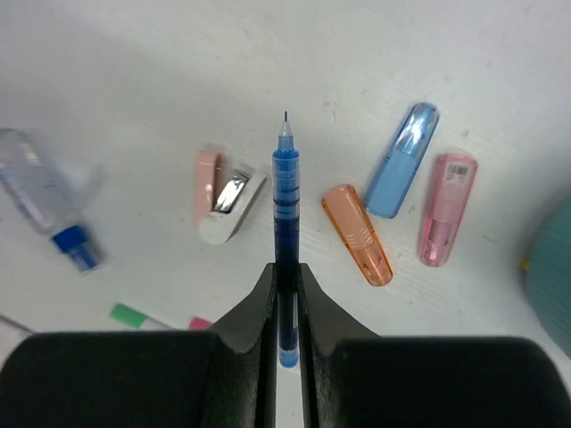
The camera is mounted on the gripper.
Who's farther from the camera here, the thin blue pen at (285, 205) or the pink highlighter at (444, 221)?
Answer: The pink highlighter
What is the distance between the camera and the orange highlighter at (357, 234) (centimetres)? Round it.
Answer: About 26 cm
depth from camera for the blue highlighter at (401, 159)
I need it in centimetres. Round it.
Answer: About 25 cm
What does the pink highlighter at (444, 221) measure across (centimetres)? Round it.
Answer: About 3 cm
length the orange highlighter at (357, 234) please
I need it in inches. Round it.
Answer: About 3 in
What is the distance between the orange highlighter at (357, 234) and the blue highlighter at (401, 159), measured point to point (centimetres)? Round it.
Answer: About 6 cm
